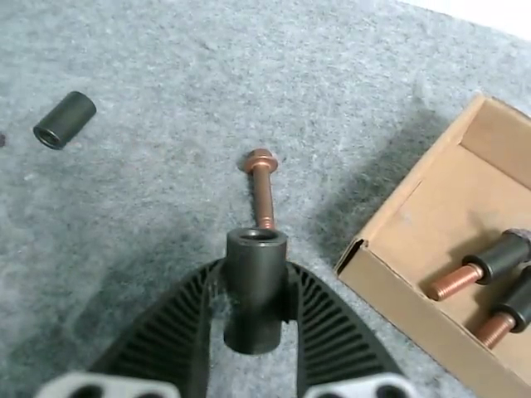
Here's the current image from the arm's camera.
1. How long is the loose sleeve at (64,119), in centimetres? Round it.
about 4cm
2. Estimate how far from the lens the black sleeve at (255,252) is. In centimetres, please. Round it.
about 11cm
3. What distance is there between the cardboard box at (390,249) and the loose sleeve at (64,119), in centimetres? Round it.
about 19cm
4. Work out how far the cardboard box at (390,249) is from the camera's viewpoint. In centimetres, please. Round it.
about 21cm
